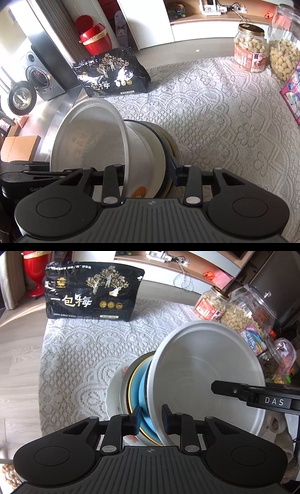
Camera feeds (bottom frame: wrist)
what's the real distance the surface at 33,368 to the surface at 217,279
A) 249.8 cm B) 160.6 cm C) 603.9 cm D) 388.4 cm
A

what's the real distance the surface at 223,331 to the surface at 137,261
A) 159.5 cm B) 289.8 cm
A

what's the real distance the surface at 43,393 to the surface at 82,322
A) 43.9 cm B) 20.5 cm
B

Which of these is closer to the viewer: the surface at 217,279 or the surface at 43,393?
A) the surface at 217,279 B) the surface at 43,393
B

